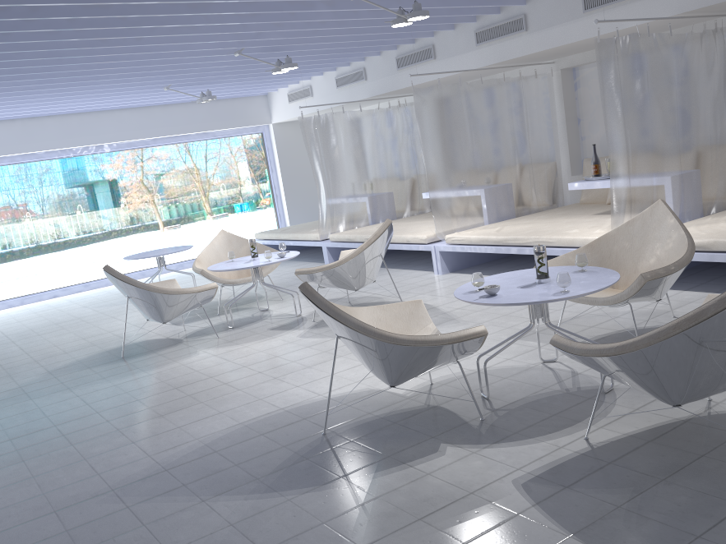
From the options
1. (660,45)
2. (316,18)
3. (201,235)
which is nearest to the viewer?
(660,45)

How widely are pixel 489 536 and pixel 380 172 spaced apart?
7537mm

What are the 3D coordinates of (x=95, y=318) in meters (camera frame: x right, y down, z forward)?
(-2.92, 0.51, 7.99)

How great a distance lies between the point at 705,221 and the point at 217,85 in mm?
6549

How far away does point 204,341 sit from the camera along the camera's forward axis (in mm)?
6013

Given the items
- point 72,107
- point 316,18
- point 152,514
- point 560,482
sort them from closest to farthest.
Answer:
1. point 560,482
2. point 152,514
3. point 316,18
4. point 72,107

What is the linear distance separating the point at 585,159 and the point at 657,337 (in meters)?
5.92

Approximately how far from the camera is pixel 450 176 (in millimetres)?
7389

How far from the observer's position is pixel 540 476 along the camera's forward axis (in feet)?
9.09

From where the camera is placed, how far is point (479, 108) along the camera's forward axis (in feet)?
24.7

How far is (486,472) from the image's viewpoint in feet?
9.41

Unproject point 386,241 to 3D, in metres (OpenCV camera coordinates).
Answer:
(0.19, -0.25, 6.03)

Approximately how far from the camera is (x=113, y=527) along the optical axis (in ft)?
9.53

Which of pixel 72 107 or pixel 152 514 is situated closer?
pixel 152 514

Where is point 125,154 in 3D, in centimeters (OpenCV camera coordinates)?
(-397, -197, 1228)

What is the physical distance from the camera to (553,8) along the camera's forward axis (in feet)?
22.2

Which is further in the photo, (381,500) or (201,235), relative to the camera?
(201,235)

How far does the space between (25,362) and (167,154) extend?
7.00 metres

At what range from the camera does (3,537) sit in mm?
2983

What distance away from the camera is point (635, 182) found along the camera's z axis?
5.57 m

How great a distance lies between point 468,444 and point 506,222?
15.0 ft

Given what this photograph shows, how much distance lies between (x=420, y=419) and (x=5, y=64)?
15.9 feet

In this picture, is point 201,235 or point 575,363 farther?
point 201,235
